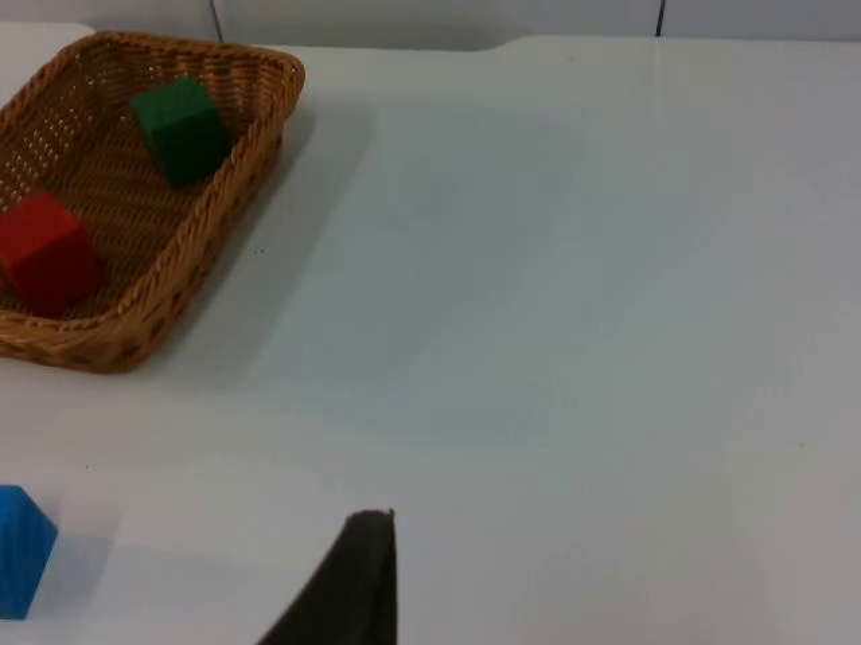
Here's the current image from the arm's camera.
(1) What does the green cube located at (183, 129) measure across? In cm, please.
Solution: ~5.2 cm
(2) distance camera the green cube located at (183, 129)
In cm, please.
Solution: ~56.1 cm
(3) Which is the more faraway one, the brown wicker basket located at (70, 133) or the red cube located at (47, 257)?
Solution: the brown wicker basket
